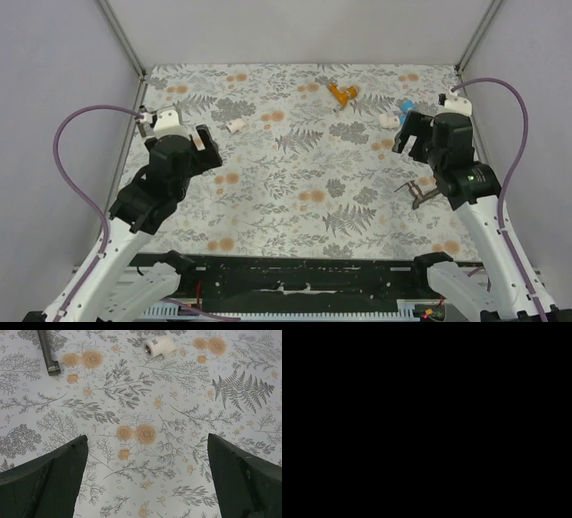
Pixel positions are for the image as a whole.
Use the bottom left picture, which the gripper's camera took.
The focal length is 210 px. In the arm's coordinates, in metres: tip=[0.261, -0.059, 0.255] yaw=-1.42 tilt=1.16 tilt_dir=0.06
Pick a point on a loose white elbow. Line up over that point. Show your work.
Loose white elbow: pixel (159, 346)
Going straight down, the gripper lands at: (121, 462)
Error right in the image: about 0.063 m
Error up in the image: about 0.219 m
Image right, in the arm's axes = (cos(yaw), sin(yaw)) = (cos(-1.42), sin(-1.42)) = (0.150, -0.989)
Image up, in the arm's axes = (-sin(yaw), cos(yaw)) = (0.989, 0.150)
Move = error right * image right + error up * image up = 0.063 * (0.150, -0.989) + 0.219 * (0.989, 0.150) = (0.226, -0.029) m
New position = tip + move = (0.261, -0.059) + (0.226, -0.029) = (0.487, -0.088) m
Length of the move = sqrt(0.226^2 + (-0.029)^2) = 0.228 m
Lined up before the move (within 0.02 m)? 0.228 >= 0.02, so no
